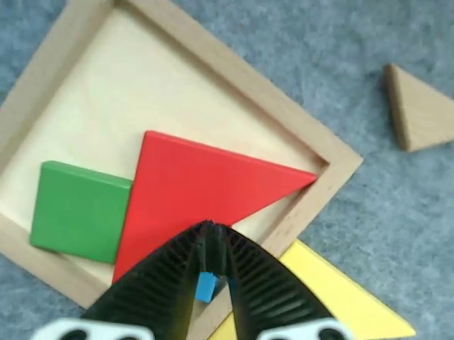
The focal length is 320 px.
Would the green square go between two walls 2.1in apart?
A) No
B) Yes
B
